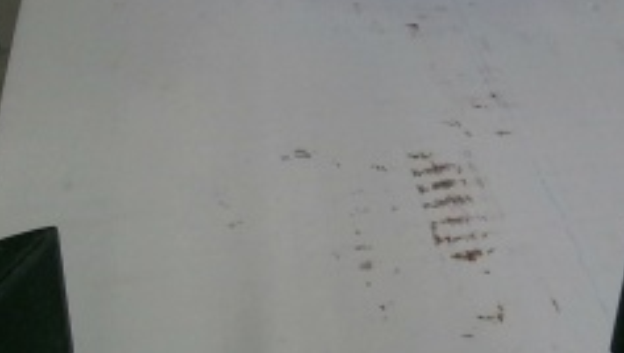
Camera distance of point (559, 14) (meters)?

0.436 meters

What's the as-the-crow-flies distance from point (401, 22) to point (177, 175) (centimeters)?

19.8 centimeters

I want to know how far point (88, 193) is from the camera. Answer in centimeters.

28.3 centimeters

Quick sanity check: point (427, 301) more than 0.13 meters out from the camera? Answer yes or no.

yes

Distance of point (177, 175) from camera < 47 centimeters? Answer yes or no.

yes

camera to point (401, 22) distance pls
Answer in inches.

15.8 inches

